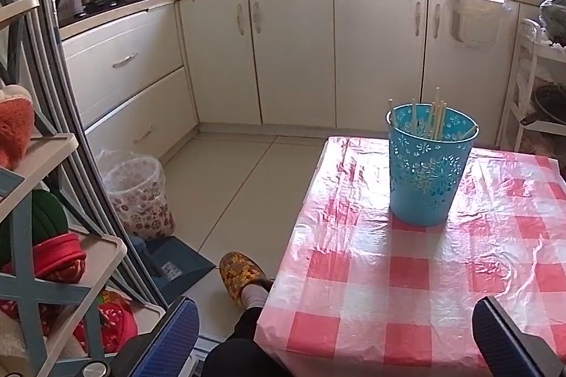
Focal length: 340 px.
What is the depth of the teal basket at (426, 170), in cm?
49.2
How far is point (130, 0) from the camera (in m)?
1.263
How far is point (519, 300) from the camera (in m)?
0.401
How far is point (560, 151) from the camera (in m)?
1.149
